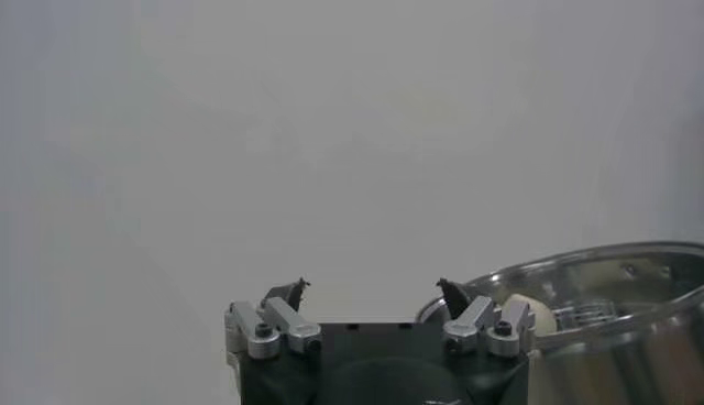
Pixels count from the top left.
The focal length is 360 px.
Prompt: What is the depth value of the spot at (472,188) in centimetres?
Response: 67.5 cm.

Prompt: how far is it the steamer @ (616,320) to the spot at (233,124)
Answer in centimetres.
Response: 59.4 cm.

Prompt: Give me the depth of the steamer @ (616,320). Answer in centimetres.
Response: 25.5 cm.

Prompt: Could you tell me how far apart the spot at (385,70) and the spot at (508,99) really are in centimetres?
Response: 24.5 cm.

